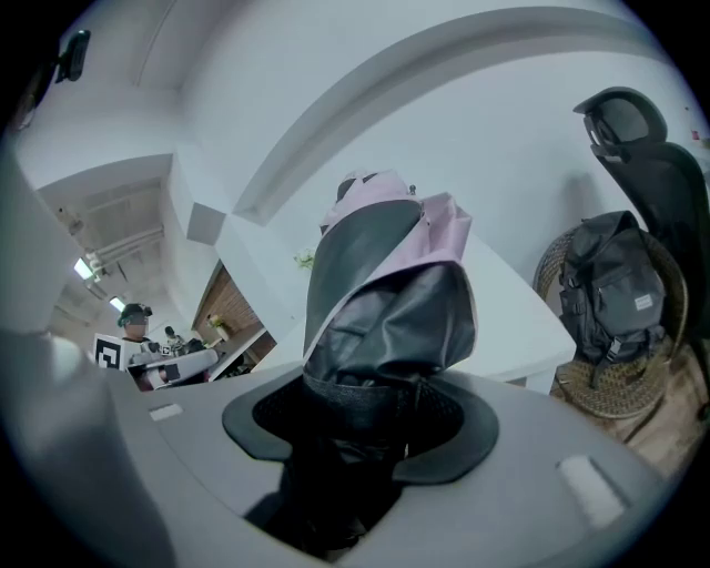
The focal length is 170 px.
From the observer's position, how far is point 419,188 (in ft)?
1.87

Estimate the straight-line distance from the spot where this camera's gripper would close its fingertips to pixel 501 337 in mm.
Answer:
231

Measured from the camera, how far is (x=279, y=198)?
82.4 cm

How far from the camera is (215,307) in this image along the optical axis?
2050mm

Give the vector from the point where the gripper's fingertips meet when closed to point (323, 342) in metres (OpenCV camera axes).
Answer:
(-0.010, -0.021, -0.024)

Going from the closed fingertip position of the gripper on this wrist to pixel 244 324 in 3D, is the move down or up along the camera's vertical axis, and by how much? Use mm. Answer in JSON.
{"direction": "down", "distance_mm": 489}

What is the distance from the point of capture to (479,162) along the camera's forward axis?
1.448 feet

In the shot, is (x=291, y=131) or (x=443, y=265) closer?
(x=443, y=265)

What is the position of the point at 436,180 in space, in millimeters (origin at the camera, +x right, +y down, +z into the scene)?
(299, -374, 534)

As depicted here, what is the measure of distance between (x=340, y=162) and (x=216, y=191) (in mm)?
750

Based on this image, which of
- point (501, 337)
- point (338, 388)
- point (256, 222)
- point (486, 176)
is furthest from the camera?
point (256, 222)

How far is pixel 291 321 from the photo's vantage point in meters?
0.95

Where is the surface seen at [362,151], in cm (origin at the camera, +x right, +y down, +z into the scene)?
(2.5, -52.3, 57.9)

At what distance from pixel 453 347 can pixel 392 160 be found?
69.8cm

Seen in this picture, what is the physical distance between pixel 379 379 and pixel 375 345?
0.057 feet

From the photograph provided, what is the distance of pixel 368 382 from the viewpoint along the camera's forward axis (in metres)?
0.07

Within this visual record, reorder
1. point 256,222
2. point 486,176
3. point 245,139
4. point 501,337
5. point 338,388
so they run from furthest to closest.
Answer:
point 256,222, point 245,139, point 486,176, point 501,337, point 338,388

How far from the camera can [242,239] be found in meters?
0.83

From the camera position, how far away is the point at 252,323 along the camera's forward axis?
5.559ft

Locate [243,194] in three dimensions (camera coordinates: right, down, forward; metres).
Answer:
(-0.589, -0.450, 0.725)

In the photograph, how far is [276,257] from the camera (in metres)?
0.95

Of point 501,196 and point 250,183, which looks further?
point 250,183

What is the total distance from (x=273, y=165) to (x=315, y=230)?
0.38 metres

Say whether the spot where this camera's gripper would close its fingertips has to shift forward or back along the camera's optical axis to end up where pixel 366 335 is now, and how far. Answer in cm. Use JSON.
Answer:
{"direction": "back", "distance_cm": 2.8}

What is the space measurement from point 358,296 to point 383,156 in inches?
27.41

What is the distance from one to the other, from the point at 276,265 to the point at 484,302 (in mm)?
990

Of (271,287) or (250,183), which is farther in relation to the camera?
(271,287)
